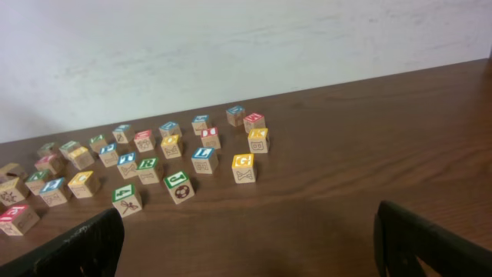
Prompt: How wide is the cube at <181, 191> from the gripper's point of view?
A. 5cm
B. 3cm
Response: B.

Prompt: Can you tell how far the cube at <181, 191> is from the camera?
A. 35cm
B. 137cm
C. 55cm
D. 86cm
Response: A.

